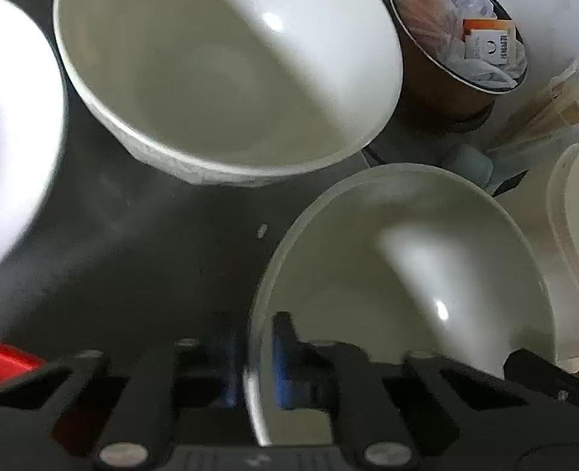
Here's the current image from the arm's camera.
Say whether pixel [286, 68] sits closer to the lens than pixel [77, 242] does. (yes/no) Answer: no
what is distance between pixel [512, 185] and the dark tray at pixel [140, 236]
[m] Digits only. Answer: 0.389
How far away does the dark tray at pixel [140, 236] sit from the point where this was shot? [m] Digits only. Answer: 0.200
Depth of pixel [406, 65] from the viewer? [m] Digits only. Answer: 0.516
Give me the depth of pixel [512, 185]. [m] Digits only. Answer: 0.436
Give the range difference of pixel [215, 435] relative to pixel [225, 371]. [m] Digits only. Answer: 0.084
